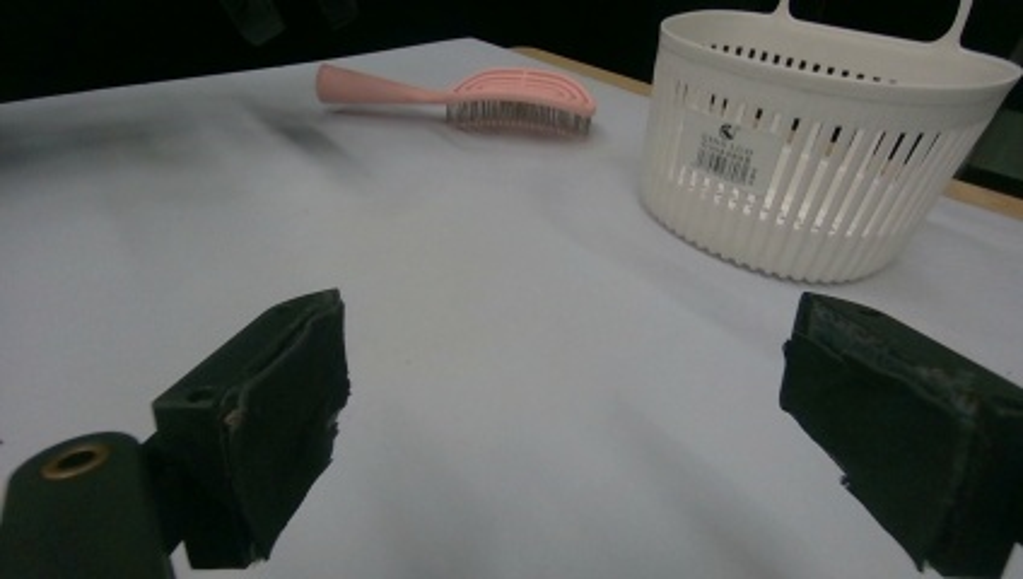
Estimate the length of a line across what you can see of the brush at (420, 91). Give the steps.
Actual size ≈ 23.2 cm
Endpoints: (316, 81), (595, 108)
Size in the image = √((595 - 316)² + (108 - 81)²) = 280 px
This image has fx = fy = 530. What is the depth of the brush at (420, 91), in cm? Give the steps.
Distance = focal length · actual size / size in the image = 530 · 23.2 / 280 = 43.9 cm
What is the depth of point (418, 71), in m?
0.545
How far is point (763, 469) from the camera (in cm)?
17.9
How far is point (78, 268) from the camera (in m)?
0.260
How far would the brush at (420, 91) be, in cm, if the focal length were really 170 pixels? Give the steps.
Distance = focal length · actual size / size in the image = 170 · 23.2 / 280 = 14.1 cm
